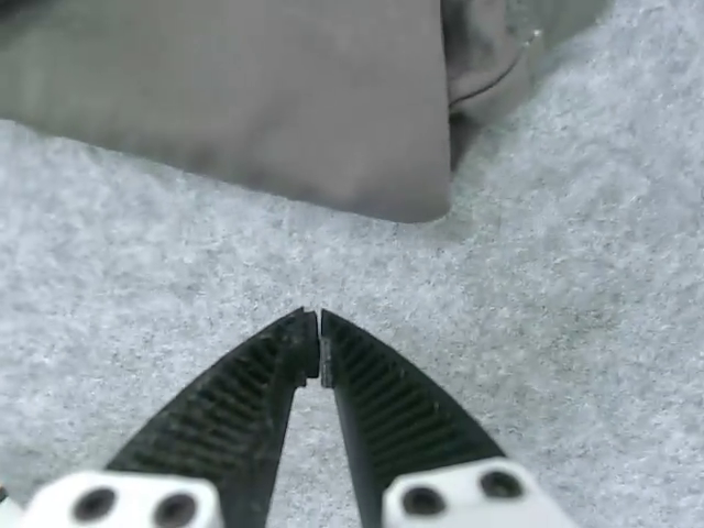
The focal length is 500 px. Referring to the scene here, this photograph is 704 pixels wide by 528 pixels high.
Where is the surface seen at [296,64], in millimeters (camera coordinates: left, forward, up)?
(13, 127, 49)

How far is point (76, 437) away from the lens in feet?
0.613

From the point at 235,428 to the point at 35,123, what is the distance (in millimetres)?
106

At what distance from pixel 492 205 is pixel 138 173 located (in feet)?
0.349

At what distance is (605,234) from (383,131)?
0.081 meters

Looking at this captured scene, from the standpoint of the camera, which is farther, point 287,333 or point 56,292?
point 56,292

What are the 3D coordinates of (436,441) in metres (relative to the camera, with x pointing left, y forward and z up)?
(-0.016, 0.089, -0.033)

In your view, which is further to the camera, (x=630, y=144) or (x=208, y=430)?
(x=630, y=144)

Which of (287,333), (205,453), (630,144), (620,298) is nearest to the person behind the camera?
(205,453)

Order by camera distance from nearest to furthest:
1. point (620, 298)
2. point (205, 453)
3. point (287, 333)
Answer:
point (205, 453), point (287, 333), point (620, 298)

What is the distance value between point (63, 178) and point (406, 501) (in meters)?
0.131

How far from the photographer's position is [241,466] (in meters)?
0.083

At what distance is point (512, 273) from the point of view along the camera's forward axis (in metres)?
0.164

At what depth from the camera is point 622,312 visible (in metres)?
0.171

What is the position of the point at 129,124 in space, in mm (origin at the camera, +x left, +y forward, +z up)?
(59, 138, 36)

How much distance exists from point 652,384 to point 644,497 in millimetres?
61

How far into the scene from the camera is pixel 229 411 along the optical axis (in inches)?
3.73

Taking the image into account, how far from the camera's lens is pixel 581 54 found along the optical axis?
136mm

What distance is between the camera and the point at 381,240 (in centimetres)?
15.8

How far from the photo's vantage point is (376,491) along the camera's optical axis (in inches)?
3.14

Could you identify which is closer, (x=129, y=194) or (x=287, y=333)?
(x=287, y=333)

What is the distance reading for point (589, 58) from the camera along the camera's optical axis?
136mm

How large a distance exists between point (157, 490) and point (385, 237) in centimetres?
10.1
